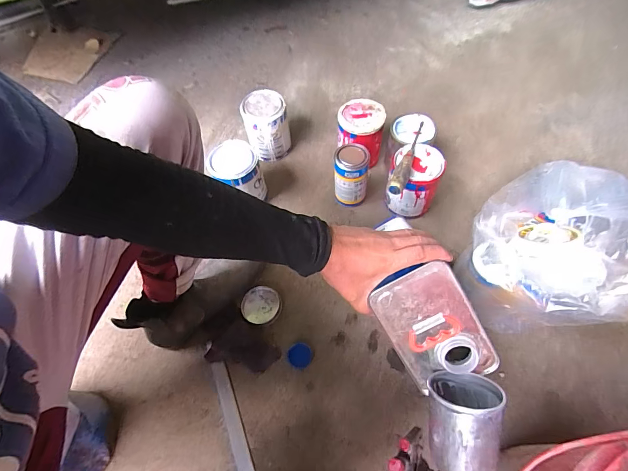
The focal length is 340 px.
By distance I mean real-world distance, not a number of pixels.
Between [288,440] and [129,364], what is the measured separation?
329mm

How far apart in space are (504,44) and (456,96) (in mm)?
337

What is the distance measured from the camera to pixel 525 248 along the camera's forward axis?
1.853 ft

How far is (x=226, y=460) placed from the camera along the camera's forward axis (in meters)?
0.56

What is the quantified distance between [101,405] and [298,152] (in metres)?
0.68

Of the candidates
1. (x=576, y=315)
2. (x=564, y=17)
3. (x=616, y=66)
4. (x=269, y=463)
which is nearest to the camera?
(x=576, y=315)

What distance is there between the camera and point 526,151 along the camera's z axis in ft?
2.83

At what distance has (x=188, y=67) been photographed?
1058 mm

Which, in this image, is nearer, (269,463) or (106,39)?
(269,463)

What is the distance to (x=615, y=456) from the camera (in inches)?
11.34

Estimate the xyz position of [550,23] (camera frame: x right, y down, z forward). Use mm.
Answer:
(769, -688, 1108)

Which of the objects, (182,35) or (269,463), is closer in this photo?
(269,463)

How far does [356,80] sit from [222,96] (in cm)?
40.4

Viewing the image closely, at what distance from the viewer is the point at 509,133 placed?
89.5 centimetres

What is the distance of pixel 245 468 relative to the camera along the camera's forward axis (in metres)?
0.55

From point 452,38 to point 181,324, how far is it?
1188mm

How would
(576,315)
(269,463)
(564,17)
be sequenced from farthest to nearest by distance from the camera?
1. (564,17)
2. (269,463)
3. (576,315)

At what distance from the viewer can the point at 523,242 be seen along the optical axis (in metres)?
0.57

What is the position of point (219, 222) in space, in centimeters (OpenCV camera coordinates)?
(-9.3, -1.3, 33.7)

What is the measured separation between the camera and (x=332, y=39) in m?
1.17

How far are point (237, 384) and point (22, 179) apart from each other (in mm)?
502

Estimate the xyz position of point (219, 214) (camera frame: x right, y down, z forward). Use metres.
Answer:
(-0.093, -0.020, 0.335)

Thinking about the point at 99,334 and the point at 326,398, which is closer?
the point at 326,398
